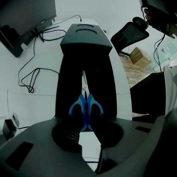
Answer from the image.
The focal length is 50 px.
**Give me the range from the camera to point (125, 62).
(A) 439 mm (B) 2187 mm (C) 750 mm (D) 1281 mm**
D

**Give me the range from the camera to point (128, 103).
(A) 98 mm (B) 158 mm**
B

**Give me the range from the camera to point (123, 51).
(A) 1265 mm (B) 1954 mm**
A

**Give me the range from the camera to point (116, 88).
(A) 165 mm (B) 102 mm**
A

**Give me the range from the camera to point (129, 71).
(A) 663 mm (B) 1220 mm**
B

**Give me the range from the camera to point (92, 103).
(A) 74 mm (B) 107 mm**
B

